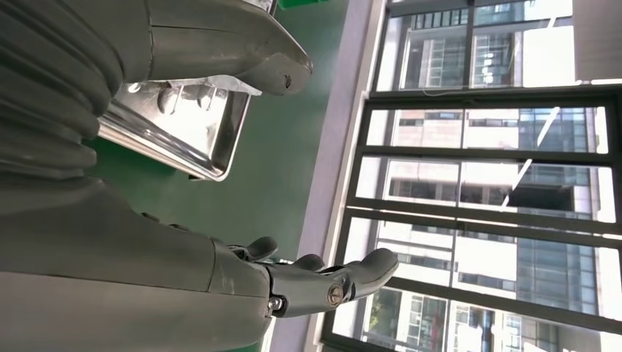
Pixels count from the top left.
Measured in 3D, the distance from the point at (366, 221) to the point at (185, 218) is 256 cm.
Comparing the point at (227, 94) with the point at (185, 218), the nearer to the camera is the point at (227, 94).
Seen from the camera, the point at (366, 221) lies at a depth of 287 cm.
